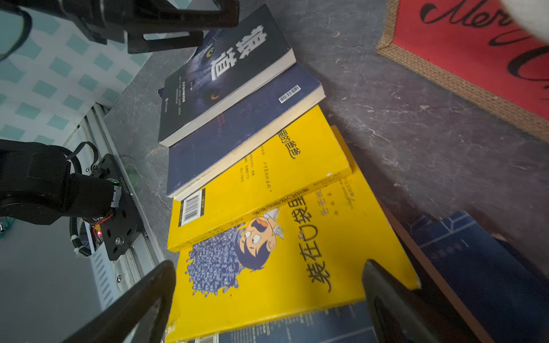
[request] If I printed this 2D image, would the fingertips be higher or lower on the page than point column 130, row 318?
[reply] Higher.
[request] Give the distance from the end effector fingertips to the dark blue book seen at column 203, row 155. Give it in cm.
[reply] 17.4 cm.
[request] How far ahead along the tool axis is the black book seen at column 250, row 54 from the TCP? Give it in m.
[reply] 0.228 m.
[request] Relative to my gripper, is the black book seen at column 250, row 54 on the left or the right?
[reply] Left.
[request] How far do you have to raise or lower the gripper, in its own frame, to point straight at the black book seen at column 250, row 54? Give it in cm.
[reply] 9.8 cm up.
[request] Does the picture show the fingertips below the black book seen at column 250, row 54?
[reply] Yes.
